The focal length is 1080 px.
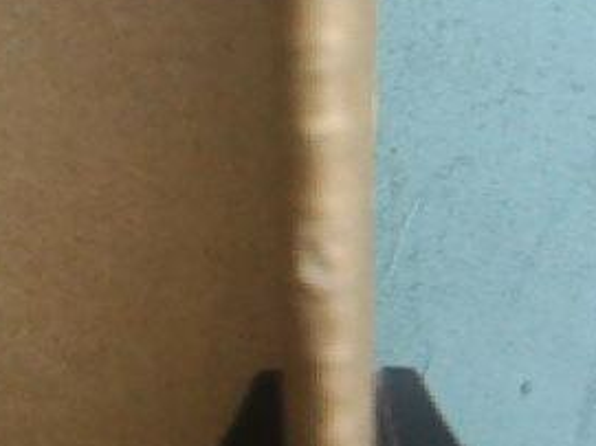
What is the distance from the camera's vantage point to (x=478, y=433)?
343 millimetres

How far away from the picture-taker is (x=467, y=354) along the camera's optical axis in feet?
1.139

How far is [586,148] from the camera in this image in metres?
0.360

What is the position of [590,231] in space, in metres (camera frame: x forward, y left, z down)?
(0.355, -0.096, 0.003)

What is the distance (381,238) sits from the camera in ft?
1.157

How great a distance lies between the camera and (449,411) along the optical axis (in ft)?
1.128

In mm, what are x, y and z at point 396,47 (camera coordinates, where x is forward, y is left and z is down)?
(364, -34, -60)

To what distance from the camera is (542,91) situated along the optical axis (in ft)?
1.191

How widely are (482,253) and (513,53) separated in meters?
0.070

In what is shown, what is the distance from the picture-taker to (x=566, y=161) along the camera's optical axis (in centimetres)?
35.9

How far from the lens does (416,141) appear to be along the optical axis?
0.359 metres

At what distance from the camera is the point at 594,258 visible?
354mm

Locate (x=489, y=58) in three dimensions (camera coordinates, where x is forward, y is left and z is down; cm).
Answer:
(36.5, -6.5, -5.6)
